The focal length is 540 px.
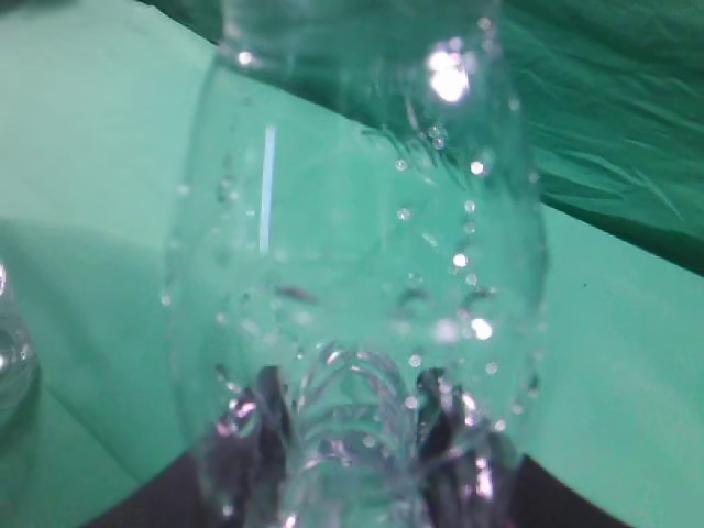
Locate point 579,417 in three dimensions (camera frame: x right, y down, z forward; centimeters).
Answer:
(12.9, 9.9, 31.2)

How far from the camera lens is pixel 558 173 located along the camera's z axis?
0.438m

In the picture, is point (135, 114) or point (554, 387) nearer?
point (554, 387)

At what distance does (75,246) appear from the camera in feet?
1.241

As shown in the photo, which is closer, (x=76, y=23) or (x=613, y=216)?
(x=613, y=216)

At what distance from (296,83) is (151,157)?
0.488ft

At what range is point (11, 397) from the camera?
294 millimetres

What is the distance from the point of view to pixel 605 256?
40.9 cm

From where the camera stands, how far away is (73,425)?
0.293 m

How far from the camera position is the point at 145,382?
0.313 meters

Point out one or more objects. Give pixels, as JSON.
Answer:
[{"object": "bottle", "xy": [358, 276]}]

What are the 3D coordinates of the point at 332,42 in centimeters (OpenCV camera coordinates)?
(-1.9, -17.8, 47.7)

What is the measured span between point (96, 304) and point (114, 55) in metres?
0.323

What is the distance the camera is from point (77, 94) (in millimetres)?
500

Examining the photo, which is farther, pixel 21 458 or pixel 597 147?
pixel 597 147

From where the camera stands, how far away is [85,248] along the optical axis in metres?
0.380

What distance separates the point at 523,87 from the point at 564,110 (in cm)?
3.6

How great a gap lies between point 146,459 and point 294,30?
369 mm
